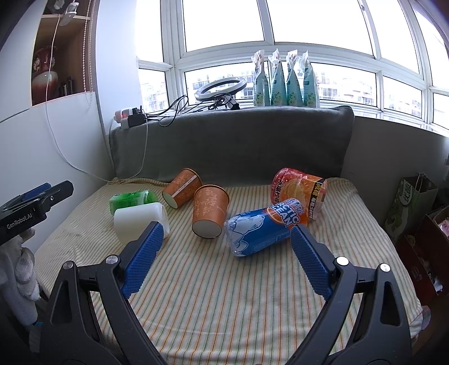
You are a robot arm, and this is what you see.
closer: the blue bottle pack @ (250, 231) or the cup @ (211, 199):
the blue bottle pack
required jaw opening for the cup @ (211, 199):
5.9 cm
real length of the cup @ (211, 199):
10.1 cm
